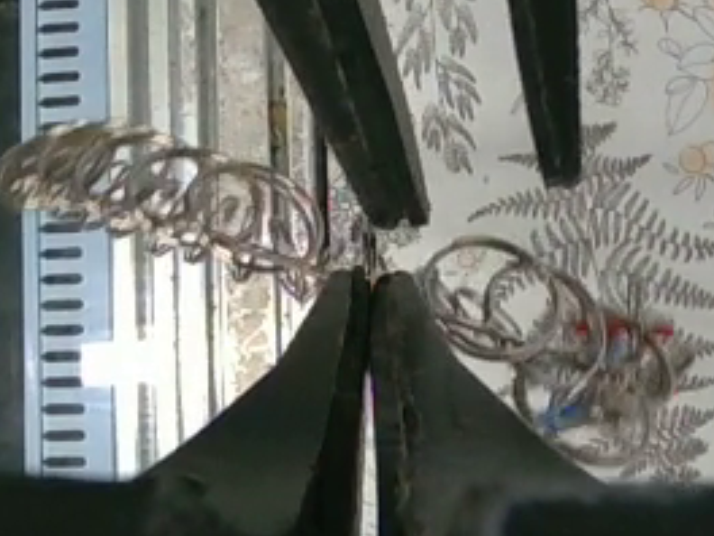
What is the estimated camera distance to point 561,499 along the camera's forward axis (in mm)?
35

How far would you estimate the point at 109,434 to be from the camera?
17.96 inches

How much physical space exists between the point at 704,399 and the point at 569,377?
5.4cm

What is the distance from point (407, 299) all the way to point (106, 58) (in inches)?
14.08

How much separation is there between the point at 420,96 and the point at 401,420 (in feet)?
1.164

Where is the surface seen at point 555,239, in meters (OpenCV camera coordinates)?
(0.081, -0.012, 0.431)

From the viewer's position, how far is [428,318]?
12.4 centimetres

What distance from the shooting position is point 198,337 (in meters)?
0.451

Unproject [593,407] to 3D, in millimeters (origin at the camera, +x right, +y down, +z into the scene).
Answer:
(94, 55, 427)

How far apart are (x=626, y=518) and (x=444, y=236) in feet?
1.325

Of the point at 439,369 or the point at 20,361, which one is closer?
the point at 439,369

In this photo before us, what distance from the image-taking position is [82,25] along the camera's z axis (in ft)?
1.501

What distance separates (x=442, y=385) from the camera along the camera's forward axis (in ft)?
0.334

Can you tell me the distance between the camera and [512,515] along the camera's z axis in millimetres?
35

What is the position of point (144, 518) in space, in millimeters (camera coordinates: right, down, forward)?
(-7, 8, 35)

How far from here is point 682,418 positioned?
0.424m

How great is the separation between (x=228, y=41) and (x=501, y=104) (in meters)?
0.120

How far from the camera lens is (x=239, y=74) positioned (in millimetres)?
448

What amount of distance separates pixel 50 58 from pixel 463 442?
41.2 cm
